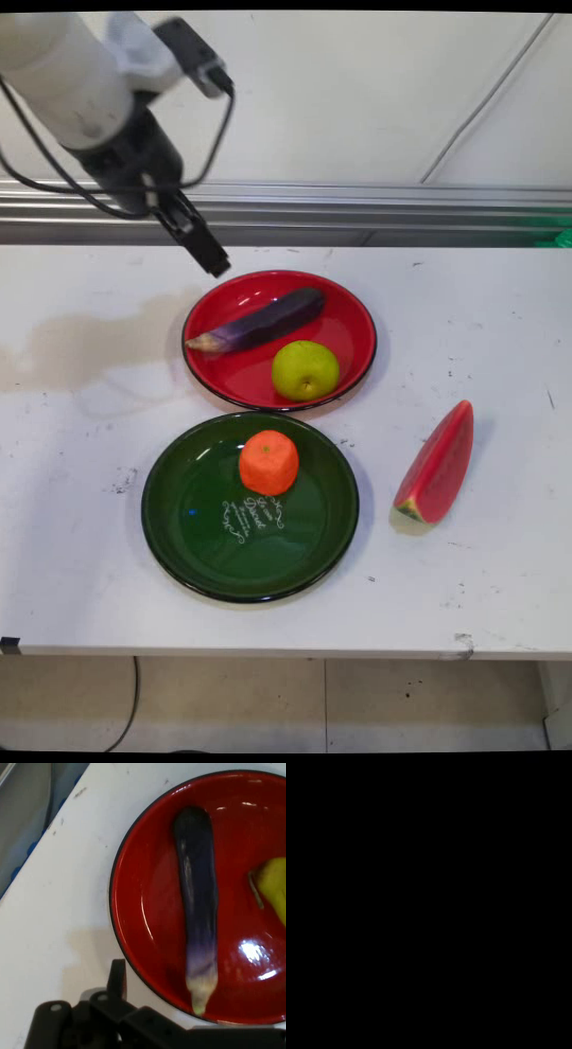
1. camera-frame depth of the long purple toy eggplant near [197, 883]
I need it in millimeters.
Roughly 348 mm
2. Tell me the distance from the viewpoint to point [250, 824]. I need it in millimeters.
Roughly 385 mm
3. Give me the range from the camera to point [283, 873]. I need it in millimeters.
Roughly 329 mm
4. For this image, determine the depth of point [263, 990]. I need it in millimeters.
Roughly 354 mm
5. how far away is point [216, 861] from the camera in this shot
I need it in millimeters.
Roughly 384 mm
